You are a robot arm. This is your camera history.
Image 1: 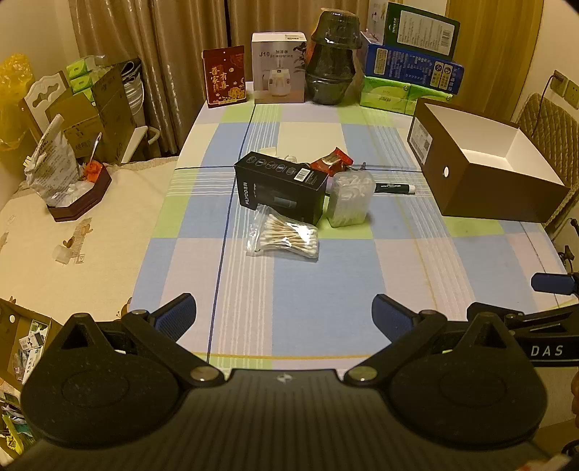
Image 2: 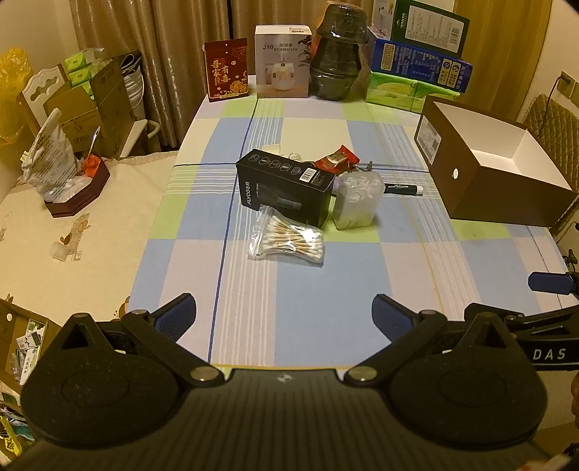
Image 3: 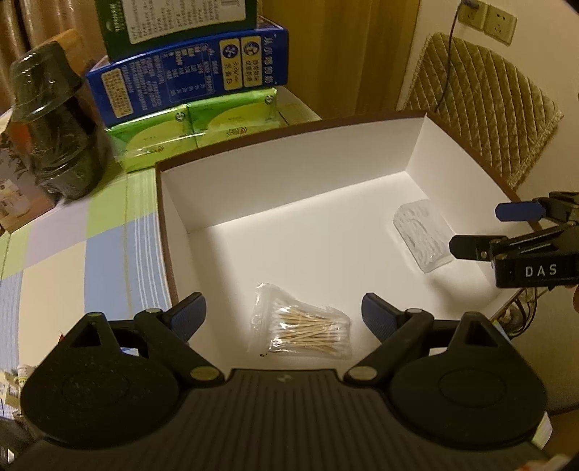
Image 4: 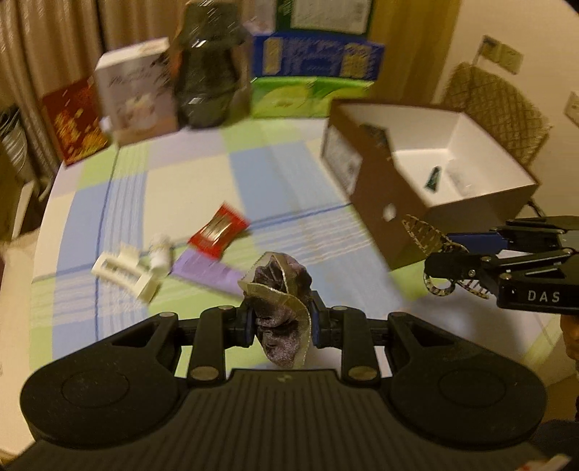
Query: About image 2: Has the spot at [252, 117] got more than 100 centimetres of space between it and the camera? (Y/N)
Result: N
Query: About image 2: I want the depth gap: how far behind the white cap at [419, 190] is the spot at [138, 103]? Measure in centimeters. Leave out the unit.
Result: 78.7
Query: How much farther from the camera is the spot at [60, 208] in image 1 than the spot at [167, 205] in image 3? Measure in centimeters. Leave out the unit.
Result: 49.5
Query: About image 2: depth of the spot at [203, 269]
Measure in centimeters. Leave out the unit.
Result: 33.2
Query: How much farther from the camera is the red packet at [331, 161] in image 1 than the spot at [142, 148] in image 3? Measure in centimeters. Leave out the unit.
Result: 11.6
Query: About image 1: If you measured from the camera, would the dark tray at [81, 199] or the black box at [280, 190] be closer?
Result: black box
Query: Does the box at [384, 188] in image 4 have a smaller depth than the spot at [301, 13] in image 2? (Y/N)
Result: Y
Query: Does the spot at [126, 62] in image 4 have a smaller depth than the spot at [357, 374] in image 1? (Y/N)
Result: N
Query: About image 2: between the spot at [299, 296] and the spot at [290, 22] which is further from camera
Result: spot at [290, 22]
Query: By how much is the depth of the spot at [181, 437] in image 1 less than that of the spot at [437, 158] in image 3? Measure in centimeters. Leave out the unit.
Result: 27.5
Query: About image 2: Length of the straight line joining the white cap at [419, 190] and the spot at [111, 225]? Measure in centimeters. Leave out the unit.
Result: 82.3
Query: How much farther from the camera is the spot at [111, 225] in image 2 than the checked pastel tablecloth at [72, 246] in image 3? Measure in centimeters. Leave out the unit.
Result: 41.2
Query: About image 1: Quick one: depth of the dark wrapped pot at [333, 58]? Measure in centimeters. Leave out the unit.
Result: 54.9
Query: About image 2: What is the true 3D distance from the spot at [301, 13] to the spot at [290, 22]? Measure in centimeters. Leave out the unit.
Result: 8.7
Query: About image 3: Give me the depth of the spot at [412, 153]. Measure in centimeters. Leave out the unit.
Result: 35.5
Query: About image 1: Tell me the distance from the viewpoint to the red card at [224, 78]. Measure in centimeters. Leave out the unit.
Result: 57.8
